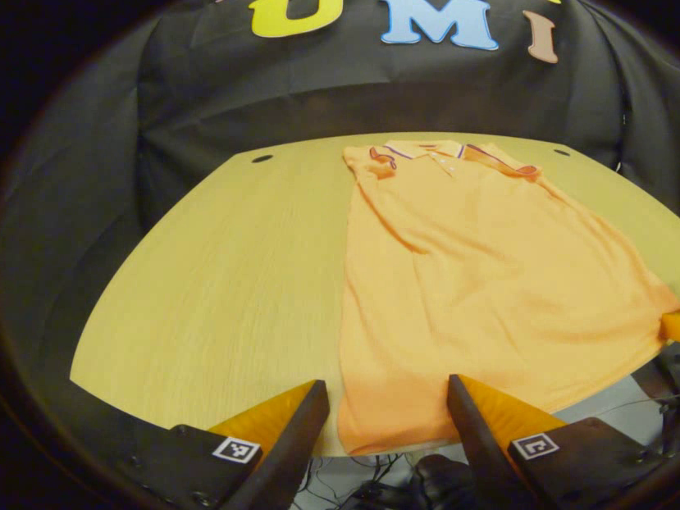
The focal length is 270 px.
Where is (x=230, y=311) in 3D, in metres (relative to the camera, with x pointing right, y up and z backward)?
(-0.104, -0.057, -0.226)

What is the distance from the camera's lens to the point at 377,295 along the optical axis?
0.213 meters

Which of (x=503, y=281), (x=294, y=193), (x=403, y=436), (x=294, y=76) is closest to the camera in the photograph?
(x=403, y=436)

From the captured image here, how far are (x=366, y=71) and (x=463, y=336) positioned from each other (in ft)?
2.869

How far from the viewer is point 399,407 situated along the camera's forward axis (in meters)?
0.131

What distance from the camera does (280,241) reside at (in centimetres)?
30.7

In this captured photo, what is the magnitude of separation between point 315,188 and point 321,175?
6.1 centimetres

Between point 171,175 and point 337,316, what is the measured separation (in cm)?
108.5

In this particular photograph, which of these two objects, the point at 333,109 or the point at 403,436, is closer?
the point at 403,436

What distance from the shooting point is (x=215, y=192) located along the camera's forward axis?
1.693 feet

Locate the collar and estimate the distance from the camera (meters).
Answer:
(427, 149), 0.519 meters

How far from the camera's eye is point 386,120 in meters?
0.750

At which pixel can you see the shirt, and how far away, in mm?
(485, 277), 206 mm

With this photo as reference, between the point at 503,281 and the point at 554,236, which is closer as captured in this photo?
the point at 503,281

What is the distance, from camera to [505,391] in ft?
0.400

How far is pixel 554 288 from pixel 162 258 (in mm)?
493

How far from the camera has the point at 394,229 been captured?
0.281 metres

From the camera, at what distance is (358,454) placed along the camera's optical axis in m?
0.111

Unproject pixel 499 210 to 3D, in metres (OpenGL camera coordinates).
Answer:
(0.207, 0.071, -0.296)
